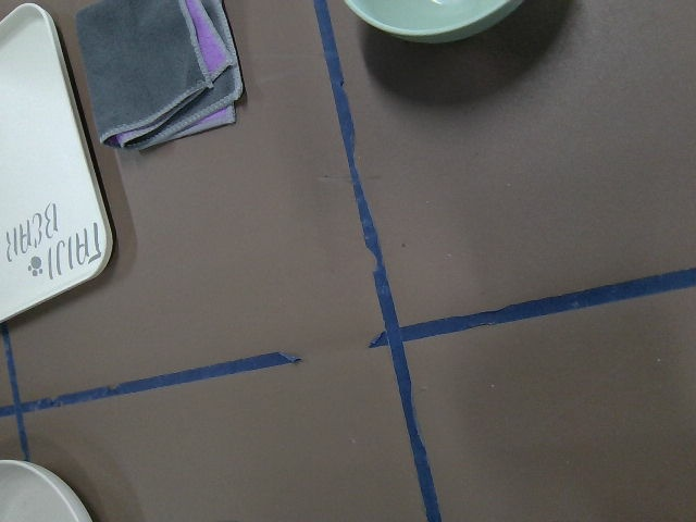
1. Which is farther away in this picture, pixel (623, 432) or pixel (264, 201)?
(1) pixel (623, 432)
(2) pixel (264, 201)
(2)
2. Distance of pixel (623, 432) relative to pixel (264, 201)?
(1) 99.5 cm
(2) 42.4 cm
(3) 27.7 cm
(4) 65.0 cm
(3)
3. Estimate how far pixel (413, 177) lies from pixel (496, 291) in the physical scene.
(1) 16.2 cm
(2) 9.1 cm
(2)
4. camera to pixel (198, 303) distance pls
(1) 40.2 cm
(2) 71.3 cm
(1)
